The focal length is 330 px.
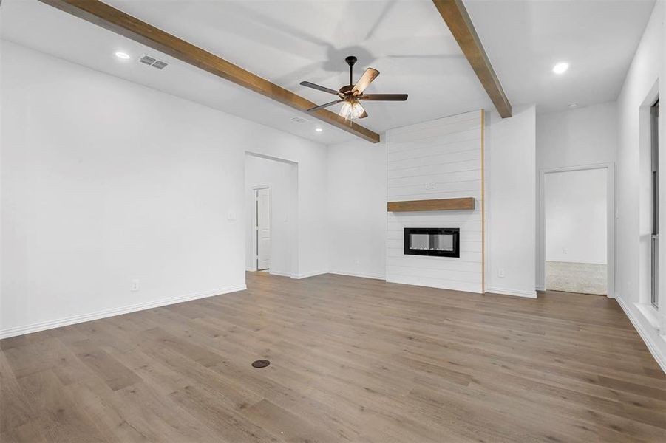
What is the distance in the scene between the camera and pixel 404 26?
3033mm

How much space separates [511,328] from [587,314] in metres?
1.33

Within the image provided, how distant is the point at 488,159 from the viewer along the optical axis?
536cm

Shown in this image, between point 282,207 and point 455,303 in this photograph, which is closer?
point 455,303

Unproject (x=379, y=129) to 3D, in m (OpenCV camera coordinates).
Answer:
(0.90, -1.78, 6.33)

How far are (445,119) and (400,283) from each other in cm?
300

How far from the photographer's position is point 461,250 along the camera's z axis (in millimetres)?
5449

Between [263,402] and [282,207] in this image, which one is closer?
[263,402]

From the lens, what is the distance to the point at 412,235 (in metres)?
6.00

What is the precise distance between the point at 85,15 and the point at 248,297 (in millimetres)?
3703

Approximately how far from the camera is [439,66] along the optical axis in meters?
3.78

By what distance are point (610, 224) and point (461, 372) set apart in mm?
4202

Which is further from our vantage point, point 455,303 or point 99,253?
point 455,303

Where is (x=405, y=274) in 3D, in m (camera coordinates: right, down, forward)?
(1.34, 0.98, 6.07)

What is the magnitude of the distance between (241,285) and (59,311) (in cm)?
242

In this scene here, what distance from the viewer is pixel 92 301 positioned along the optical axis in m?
3.80

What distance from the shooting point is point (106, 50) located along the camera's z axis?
3.40 meters

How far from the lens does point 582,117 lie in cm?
514

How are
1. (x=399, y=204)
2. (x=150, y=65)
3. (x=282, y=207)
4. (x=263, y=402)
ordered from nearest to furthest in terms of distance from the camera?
(x=263, y=402), (x=150, y=65), (x=399, y=204), (x=282, y=207)

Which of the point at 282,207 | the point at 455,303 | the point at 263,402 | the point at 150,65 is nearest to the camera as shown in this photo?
the point at 263,402

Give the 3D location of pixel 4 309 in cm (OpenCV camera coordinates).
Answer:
(-320, 86, 320)

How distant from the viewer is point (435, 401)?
2064 mm

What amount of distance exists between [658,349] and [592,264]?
6.93 metres
